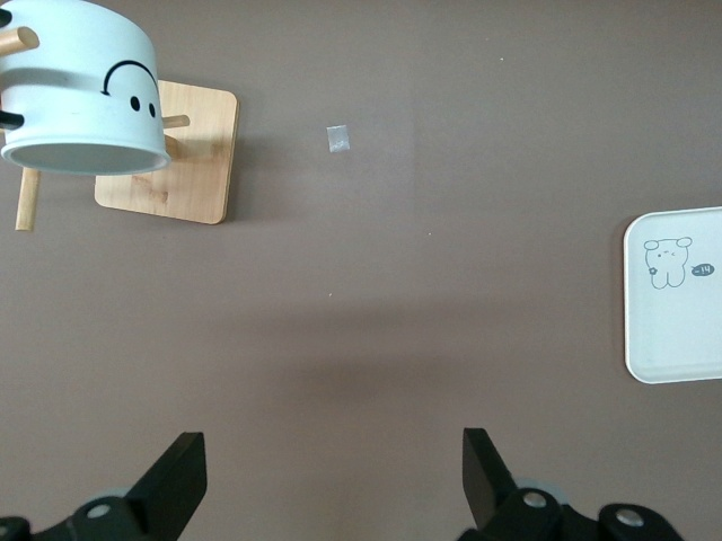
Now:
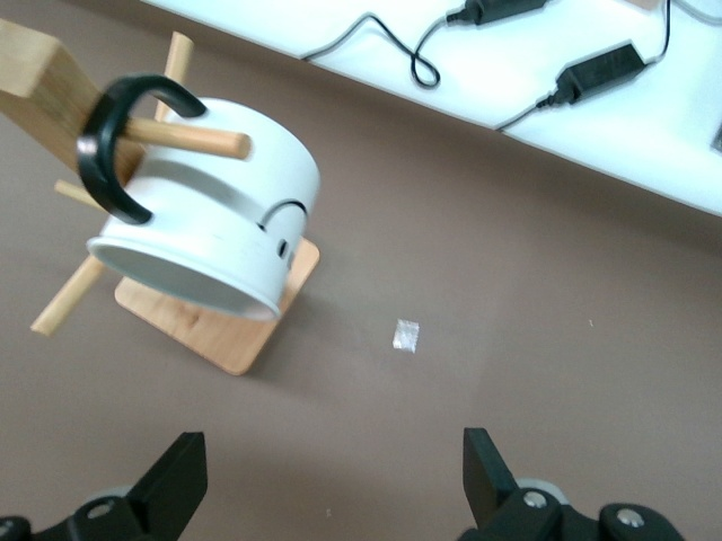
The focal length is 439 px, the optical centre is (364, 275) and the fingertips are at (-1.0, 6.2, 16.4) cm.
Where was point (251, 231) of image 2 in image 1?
[99, 100]
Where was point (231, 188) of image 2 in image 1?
[64, 72]
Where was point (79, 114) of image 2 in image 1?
out of view
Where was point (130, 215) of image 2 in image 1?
[10, 123]
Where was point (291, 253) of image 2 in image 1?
[149, 105]
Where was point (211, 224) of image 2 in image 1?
[64, 106]
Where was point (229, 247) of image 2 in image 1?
[88, 117]
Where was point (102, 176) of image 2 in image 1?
out of view
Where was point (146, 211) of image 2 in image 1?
[16, 115]
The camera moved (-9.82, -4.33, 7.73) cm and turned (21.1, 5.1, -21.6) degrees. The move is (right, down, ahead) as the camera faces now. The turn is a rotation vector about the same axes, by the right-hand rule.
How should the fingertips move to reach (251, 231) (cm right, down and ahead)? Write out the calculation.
Match in image 1: (99, 100)
Lens distortion: small
With the camera's turn undone = (99, 100) rotated by (-21.1, -5.1, 21.6) degrees = (127, 178)
Parallax in x = 127 − 251 = -124 px
Pixels from centre = 127 − 364 = -237 px
Depth = (focal length × move right − pixels from centre × move ahead) ÷ parallax = (439 × (-9.82) − (-237) × 7.73) ÷ (-124) = (-4310.98 − (-1832.01)) ÷ (-124) = -2478.97 ÷ (-124) = 20.0 cm
Right of the camera = (x − centre x) × depth ÷ focal length = (251 − 364) × 20.0 ÷ 439 = -5.1 cm
Down from the camera = (y − centre y) × depth ÷ focal length = (231 − 275) × 20.0 ÷ 439 = -2.0 cm
From the fingertips = (right, down, depth) − fingertips = (-5.1, -2.0, 20.0) − (-1.0, 6.2, 16.4) = (-4.1, -8.2, 3.6) cm
Between the fingers? no
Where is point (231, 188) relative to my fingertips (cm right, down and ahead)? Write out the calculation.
Match in image 1: (64, 72)
Lens distortion: small
With the camera's turn undone = (64, 72) rotated by (-21.1, -5.1, 21.6) degrees = (111, 145)
Parallax in x = 111 − 231 = -120 px
Pixels from centre = 111 − 364 = -253 px
Depth = (focal length × move right − pixels from centre × move ahead) ÷ parallax = (439 × (-9.82) − (-253) × 7.73) ÷ (-120) = (-4310.98 − (-1955.69)) ÷ (-120) = -2355.29 ÷ (-120) = 19.6 cm
Right of the camera = (x − centre x) × depth ÷ focal length = (231 − 364) × 19.6 ÷ 439 = -5.9 cm
Down from the camera = (y − centre y) × depth ÷ focal length = (188 − 275) × 19.6 ÷ 439 = -3.9 cm
From the fingertips = (right, down, depth) − fingertips = (-5.9, -3.9, 19.6) − (-1.0, 6.2, 16.4) = (-4.9, -10.1, 3.2) cm
Between the fingers? no
